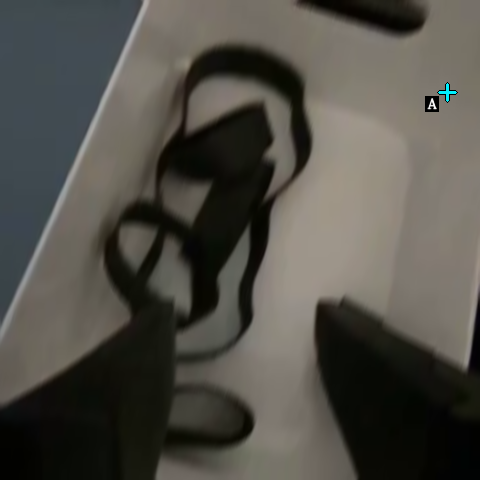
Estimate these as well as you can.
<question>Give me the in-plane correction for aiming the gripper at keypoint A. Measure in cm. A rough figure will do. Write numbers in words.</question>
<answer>right by nine centimetres, then up by five centimetres</answer>
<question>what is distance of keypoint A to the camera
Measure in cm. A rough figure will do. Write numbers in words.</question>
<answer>eighteen centimetres</answer>
